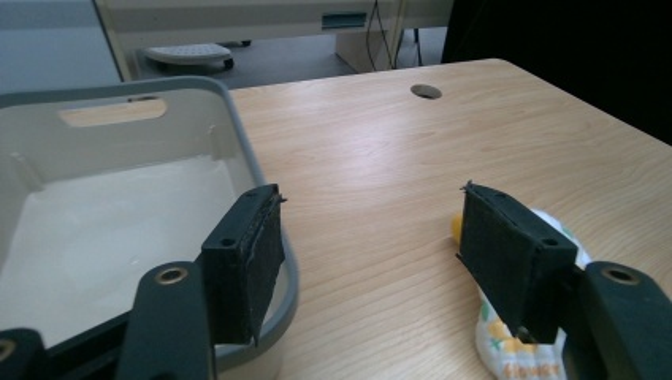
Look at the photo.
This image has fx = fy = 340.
How much distance separates the camera from the spot at [487, 119]?
(A) 997 millimetres (B) 235 millimetres (C) 484 millimetres
(C) 484 millimetres

How far into the scene is the spot at [442, 189], counting from the camera?
(A) 2790 millimetres (B) 1414 millimetres (C) 717 millimetres (D) 363 millimetres
(D) 363 millimetres

For this image, is the camera closer to the spot at [644, 254] or not, when compared with the spot at [127, 40]?
(A) No (B) Yes
(B) Yes

Give the depth of the spot at [446, 219] relative to the camera.
(A) 161 millimetres (B) 330 millimetres
(B) 330 millimetres

